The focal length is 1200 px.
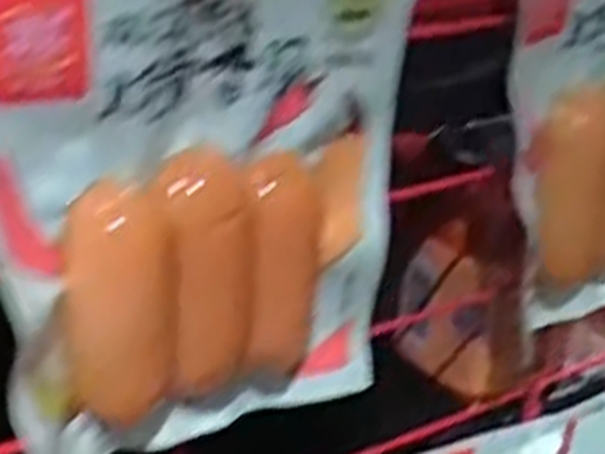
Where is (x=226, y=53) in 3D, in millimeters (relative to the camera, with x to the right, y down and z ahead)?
(-19, -45, 317)

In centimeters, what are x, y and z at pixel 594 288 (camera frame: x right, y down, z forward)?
(10.7, 2.2, 43.6)

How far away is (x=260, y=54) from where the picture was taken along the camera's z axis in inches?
12.74

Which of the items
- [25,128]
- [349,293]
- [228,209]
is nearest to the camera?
[25,128]

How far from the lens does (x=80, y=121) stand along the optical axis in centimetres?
29.8

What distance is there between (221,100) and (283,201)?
0.03 metres

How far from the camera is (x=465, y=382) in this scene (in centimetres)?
48.8

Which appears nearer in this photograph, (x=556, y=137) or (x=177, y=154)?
(x=177, y=154)

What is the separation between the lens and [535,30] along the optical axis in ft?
1.24

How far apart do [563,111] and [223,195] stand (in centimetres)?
13.2

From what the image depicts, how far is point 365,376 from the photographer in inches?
15.09

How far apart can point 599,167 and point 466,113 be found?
0.06m

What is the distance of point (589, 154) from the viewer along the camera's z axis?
1.320ft

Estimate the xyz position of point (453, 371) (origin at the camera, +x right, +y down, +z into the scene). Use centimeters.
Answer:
(6.2, 5.9, 48.8)

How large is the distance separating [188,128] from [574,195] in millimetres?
153

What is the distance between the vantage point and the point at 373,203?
36.2cm

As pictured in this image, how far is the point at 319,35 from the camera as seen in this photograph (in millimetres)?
332

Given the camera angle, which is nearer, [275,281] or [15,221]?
[15,221]

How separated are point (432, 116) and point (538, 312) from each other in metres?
0.09

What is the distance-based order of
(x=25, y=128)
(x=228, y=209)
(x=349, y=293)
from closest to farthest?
(x=25, y=128) → (x=228, y=209) → (x=349, y=293)

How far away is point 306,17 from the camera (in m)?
0.33

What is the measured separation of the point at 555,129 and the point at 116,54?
0.535ft
